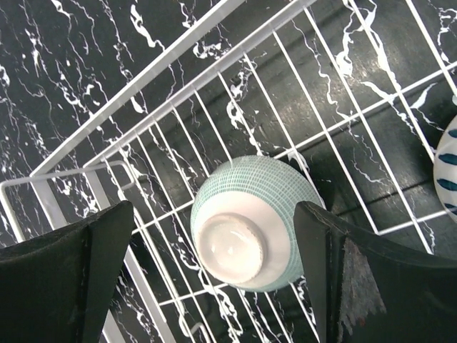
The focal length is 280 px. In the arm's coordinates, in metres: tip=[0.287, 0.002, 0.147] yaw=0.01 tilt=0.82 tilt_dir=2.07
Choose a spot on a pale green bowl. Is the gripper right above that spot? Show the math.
Pale green bowl: at (262, 176)
Spot straight below the gripper: (249, 186)
Gap right in the image ≈ 0.006 m
Gap up in the image ≈ 0.006 m
Image right, in the arm's axes = (cos(yaw), sin(yaw)) = (cos(0.01), sin(0.01)) = (1.000, 0.010)
Image up, in the arm's axes = (-sin(yaw), cos(yaw)) = (-0.010, 1.000)
Move = gap right × image right + gap up × image up = 0.006 × (1.000, 0.010) + 0.006 × (-0.010, 1.000) = (0.006, 0.006) m
New position = tip + move = (0.287, 0.002) + (0.006, 0.006) = (0.293, 0.008) m
Distance to move = √(0.006² + 0.006²) = 0.008 m
Lined up (within 0.02 m)? 0.008 < 0.02, so yes
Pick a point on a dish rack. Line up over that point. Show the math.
Dish rack: at (121, 179)
Spot straight below the gripper: (249, 186)
Gap right in the image ≈ -0.203 m
Gap up in the image ≈ -0.027 m (as if seen from straight overhead; perspective puts the point's pixel above the landing spot)
Image right, in the arm's axes = (cos(yaw), sin(yaw)) = (cos(0.01), sin(0.01)) = (1.000, 0.010)
Image up, in the arm's axes = (-sin(yaw), cos(yaw)) = (-0.010, 1.000)
Move = gap right × image right + gap up × image up = -0.203 × (1.000, 0.010) + (-0.027) × (-0.010, 1.000) = (-0.203, -0.029) m
New position = tip + move = (0.287, 0.002) + (-0.203, -0.029) = (0.084, -0.027) m
Distance to move = √((-0.203)² + (-0.029)²) = 0.205 m
Lined up to begin with (within 0.02 m)? 0.205 ≥ 0.02, so no
